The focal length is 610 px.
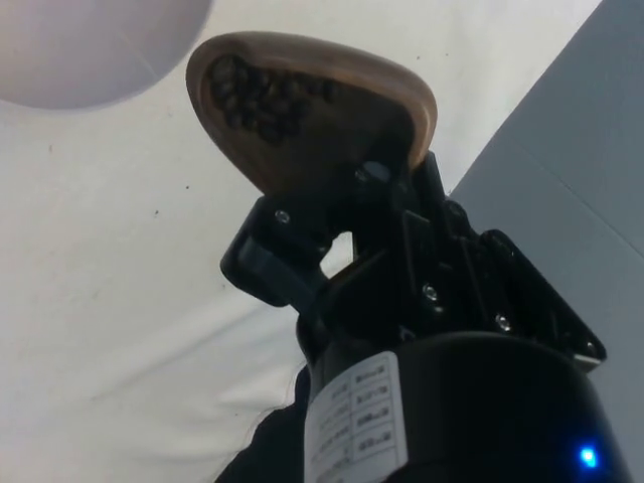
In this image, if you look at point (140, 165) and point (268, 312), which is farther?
point (268, 312)

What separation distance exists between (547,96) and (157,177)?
36.82 inches

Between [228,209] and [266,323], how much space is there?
22.9cm

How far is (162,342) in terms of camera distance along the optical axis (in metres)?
0.591

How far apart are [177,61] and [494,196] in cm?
106.5

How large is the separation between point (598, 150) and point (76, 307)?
94.1 cm

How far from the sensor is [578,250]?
112.6cm

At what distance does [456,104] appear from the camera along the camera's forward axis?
22.63 inches

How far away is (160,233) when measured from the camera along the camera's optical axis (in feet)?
1.539

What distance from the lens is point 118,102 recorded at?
284mm

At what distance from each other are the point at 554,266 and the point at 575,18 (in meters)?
0.653

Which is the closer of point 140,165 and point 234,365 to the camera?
point 140,165

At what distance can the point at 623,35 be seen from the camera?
1044mm

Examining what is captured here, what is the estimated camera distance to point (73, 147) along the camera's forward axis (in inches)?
14.37

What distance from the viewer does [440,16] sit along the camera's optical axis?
0.468 m

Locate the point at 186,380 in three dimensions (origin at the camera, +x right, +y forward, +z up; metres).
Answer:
(-0.153, 0.685, -0.143)

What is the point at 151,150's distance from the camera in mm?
401

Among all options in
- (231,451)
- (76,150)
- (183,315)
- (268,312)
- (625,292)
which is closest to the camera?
(76,150)

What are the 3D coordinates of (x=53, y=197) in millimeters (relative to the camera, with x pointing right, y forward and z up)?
(-168, 384, 34)

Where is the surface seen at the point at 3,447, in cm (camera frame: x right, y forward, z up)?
(-29.4, 56.6, -17.9)

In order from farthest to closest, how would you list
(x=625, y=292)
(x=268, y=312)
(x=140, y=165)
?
(x=625, y=292) > (x=268, y=312) > (x=140, y=165)

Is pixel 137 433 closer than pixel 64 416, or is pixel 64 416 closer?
pixel 64 416

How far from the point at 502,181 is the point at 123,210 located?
0.964 meters
